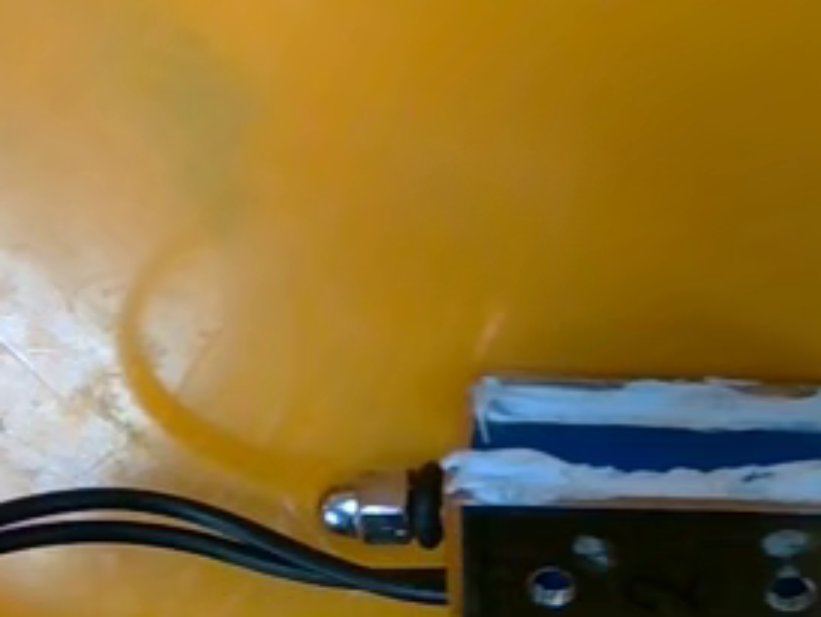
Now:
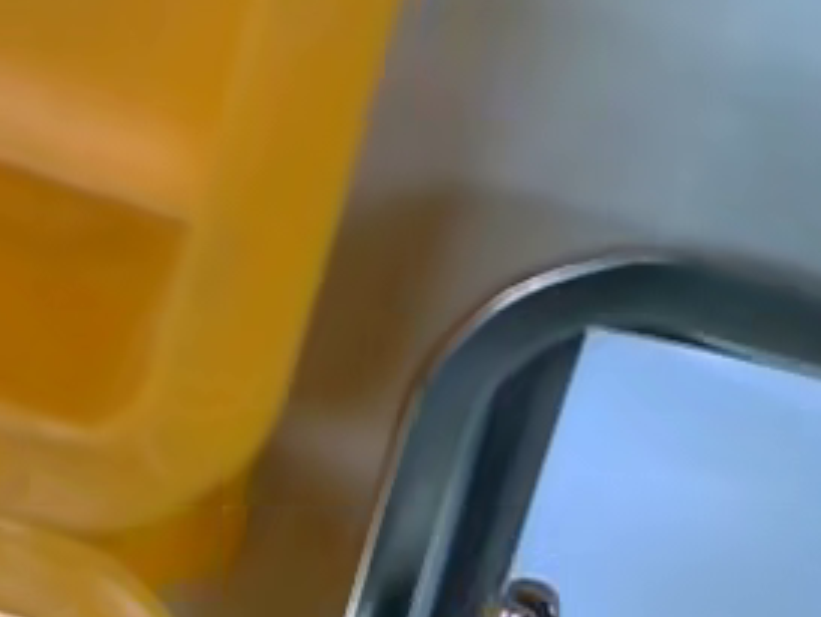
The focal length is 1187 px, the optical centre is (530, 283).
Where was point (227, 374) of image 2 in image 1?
out of view
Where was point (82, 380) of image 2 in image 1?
out of view
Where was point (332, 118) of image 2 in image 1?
out of view
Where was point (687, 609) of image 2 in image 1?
out of view
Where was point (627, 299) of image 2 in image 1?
out of view
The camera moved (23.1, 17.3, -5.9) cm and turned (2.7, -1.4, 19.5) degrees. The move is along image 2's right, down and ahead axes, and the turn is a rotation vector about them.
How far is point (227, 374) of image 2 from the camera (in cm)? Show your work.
In image 1: out of view, so can't triangulate
Depth by eye ~ 14.2 cm
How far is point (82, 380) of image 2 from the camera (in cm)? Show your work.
In image 1: out of view, so can't triangulate
Depth by eye ~ 15.4 cm
